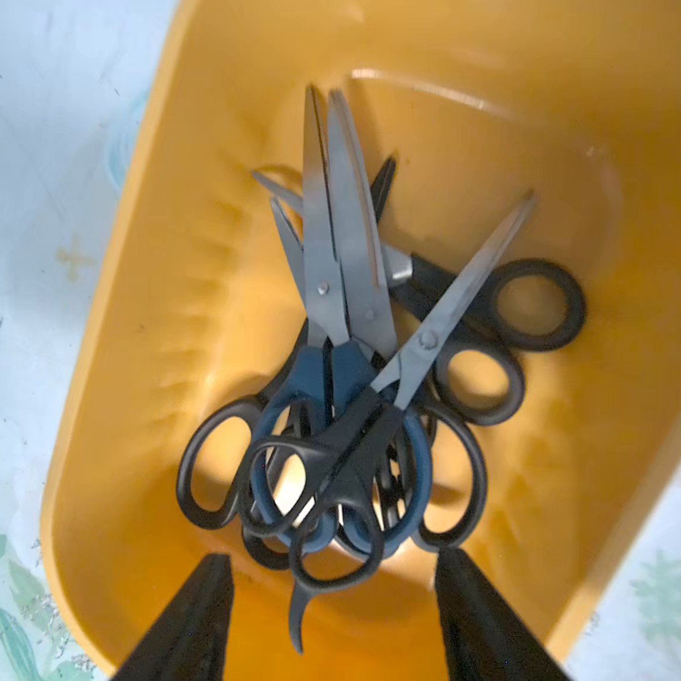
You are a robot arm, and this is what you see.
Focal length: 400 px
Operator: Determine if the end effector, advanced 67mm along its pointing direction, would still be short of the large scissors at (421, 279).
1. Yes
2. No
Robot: 1.
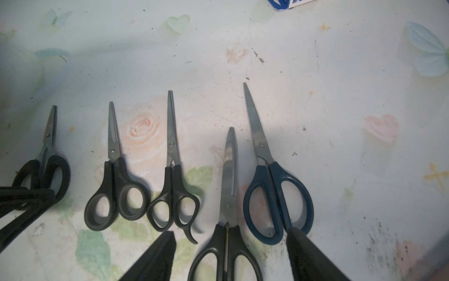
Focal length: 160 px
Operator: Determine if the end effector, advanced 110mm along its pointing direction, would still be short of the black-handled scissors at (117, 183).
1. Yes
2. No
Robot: 2.
